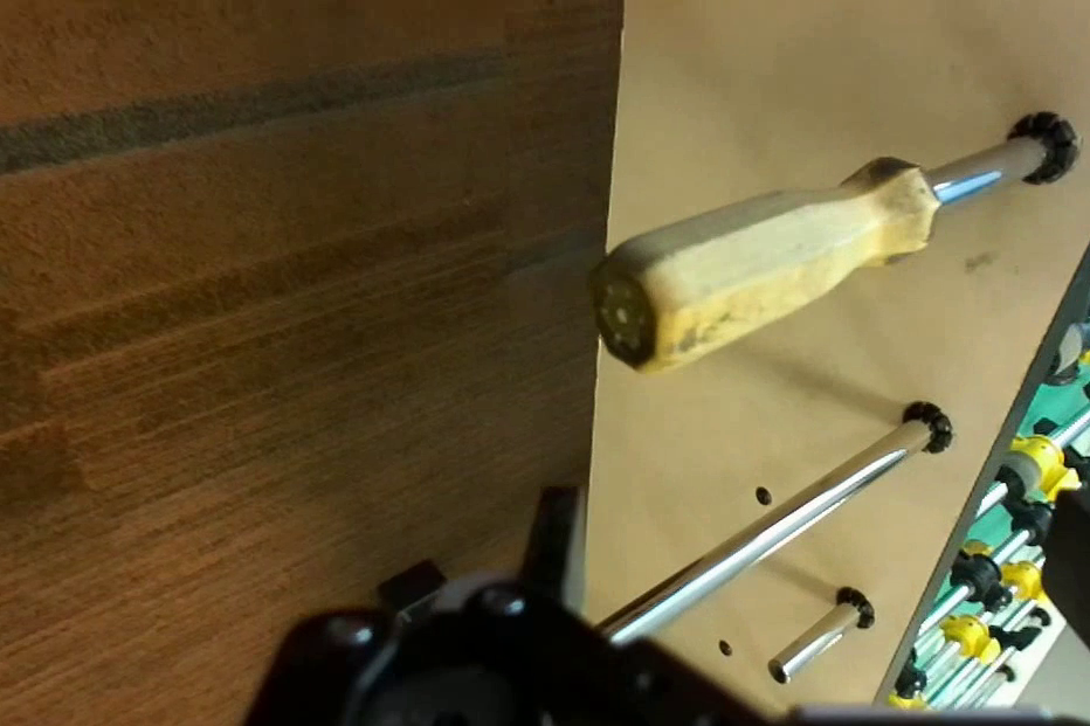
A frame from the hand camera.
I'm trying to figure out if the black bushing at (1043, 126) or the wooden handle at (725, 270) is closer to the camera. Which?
wooden handle

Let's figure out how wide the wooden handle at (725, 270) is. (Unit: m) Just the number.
0.034

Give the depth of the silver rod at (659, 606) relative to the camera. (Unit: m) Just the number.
0.354

